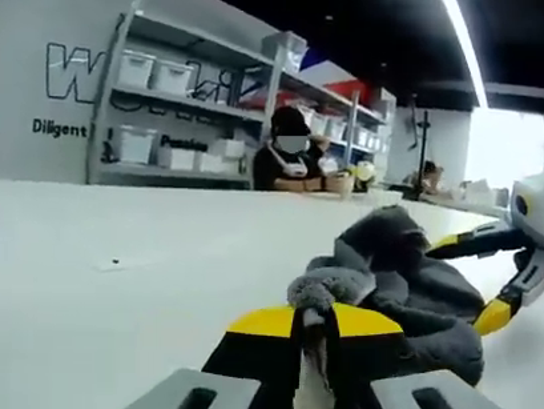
estimated depth of the surface at (x=107, y=181) - 220 centimeters
nearer the camera, the surface at (x=137, y=249) or the surface at (x=444, y=41) - the surface at (x=137, y=249)
the surface at (x=434, y=43) / the surface at (x=125, y=215) distance - 414 centimeters
